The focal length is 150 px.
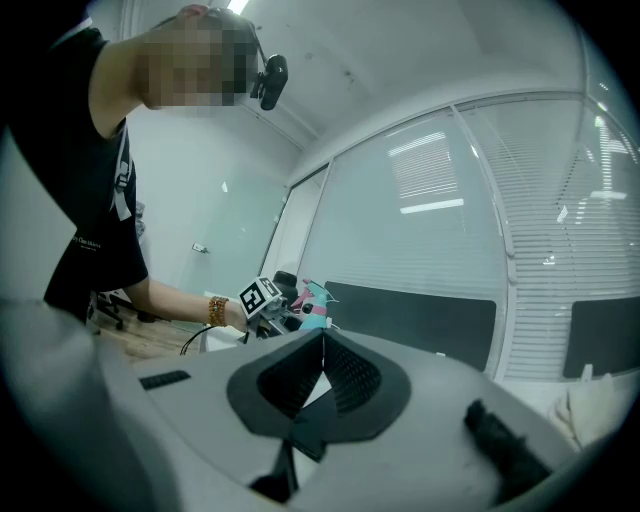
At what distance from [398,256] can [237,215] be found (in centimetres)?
199.6

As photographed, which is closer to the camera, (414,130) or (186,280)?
(414,130)

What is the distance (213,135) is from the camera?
1574mm

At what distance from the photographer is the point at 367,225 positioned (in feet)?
2.877

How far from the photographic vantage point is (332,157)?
1.558 meters

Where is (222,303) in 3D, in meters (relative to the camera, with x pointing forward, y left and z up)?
(0.306, 0.233, -0.111)

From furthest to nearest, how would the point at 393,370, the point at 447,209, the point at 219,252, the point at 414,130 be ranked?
the point at 219,252, the point at 414,130, the point at 447,209, the point at 393,370

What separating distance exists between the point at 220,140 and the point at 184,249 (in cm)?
163.8

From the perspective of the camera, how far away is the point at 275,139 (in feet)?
7.245

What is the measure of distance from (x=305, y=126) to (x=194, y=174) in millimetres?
1951

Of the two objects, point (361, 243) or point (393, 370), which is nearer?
point (393, 370)

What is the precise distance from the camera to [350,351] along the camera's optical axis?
0.075 metres

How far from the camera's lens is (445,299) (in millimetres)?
444

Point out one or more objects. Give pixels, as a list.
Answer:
- bottle (314, 299)

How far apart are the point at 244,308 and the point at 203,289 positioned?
1877mm

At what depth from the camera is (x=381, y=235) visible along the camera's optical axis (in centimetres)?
78.0

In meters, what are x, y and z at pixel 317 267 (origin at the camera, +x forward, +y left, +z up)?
(1.060, 0.037, -0.084)

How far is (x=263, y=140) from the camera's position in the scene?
6.800ft
